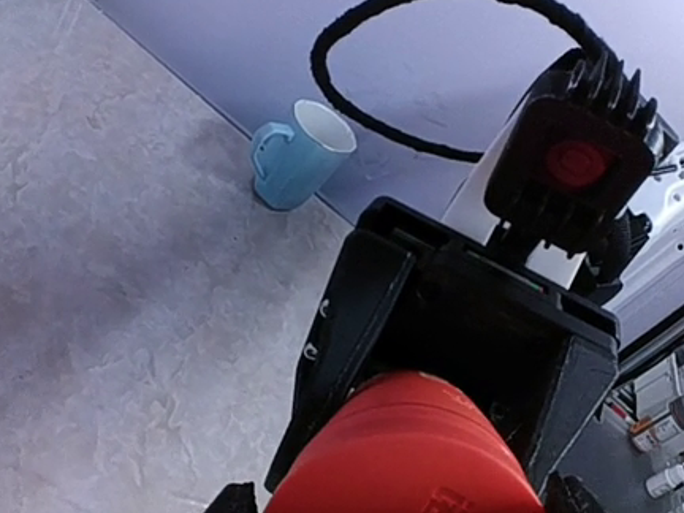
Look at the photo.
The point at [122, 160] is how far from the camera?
53.8 cm
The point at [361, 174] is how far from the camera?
75.5 cm
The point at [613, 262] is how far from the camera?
26.1 cm
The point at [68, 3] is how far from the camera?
63.8 cm
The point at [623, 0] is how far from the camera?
54.6 cm
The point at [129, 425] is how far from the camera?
37.6 cm
